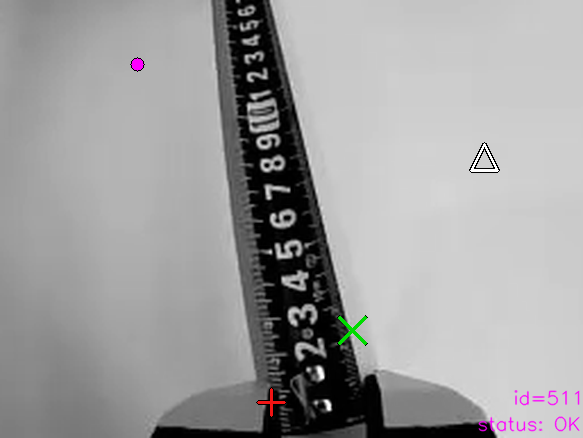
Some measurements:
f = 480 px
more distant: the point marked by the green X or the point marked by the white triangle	point marked by the white triangle
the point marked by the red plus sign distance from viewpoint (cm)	10.0
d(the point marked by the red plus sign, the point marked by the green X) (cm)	4.6
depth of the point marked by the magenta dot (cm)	19.5
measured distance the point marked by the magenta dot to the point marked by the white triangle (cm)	14.8
